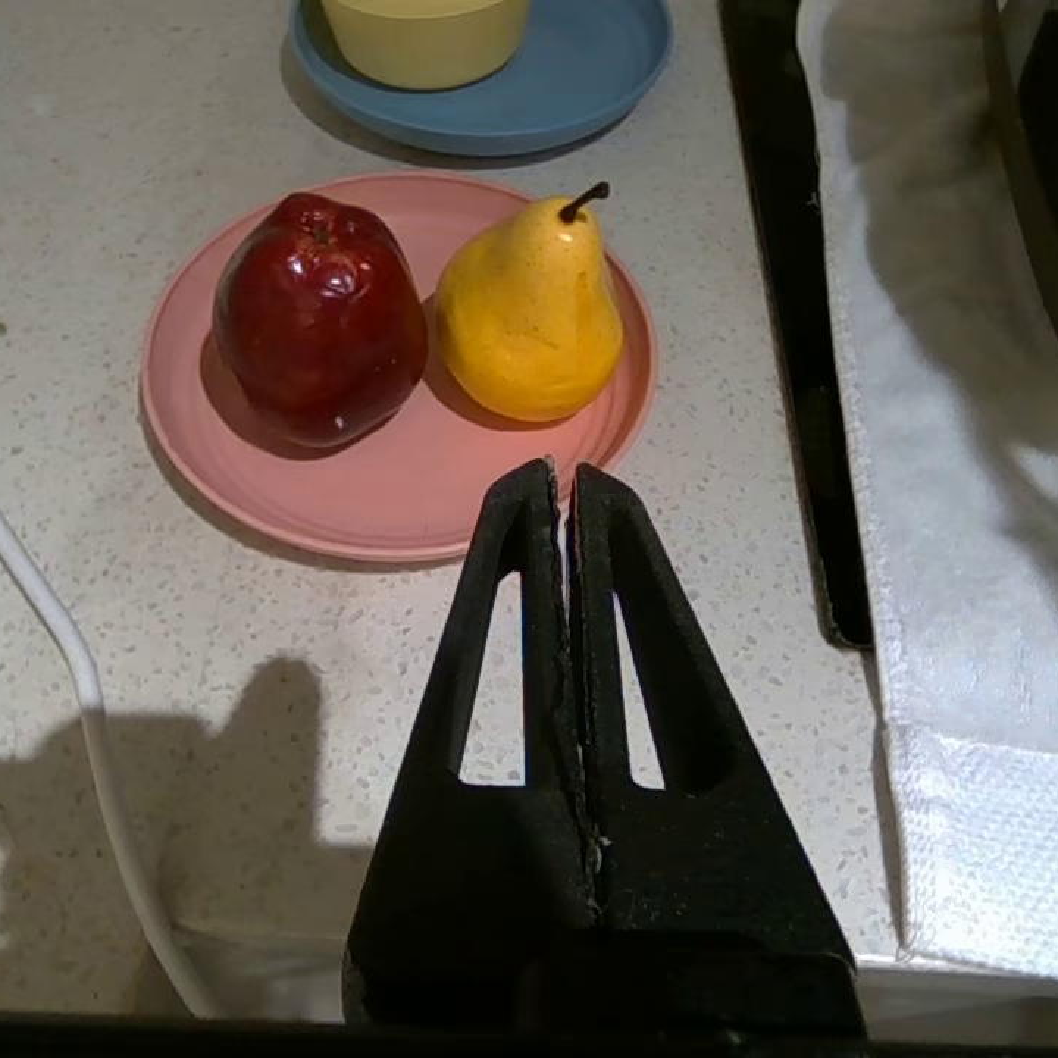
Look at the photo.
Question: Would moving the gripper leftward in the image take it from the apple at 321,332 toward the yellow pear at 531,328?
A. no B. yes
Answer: A

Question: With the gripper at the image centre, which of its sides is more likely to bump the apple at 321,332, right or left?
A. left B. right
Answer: A

